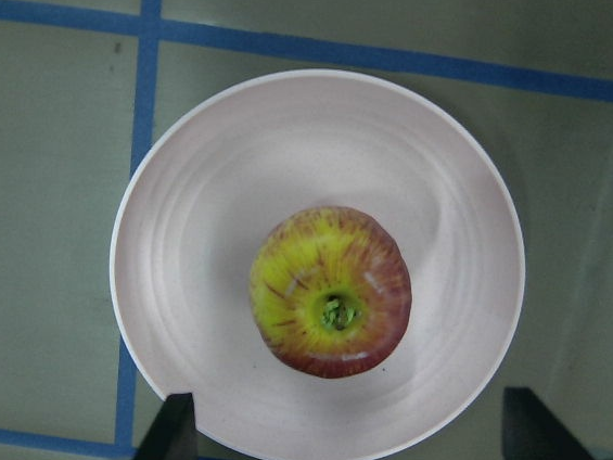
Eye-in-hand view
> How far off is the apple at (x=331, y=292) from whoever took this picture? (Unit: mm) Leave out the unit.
198
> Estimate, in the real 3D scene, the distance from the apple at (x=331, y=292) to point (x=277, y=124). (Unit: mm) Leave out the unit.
89
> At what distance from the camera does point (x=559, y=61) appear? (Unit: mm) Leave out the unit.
238
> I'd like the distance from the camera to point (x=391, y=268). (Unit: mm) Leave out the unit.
195
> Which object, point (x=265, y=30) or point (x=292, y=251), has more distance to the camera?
point (x=265, y=30)
